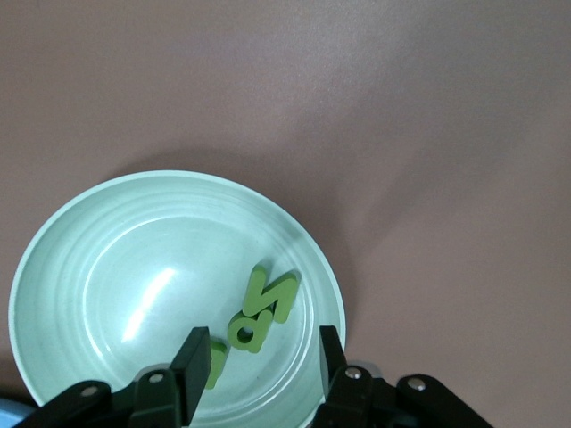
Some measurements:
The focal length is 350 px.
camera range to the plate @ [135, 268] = 220 millimeters
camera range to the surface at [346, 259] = 227 millimeters
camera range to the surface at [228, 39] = 199 millimeters
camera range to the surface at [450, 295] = 233 millimeters
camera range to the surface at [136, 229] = 214 millimeters
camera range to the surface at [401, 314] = 236 millimeters
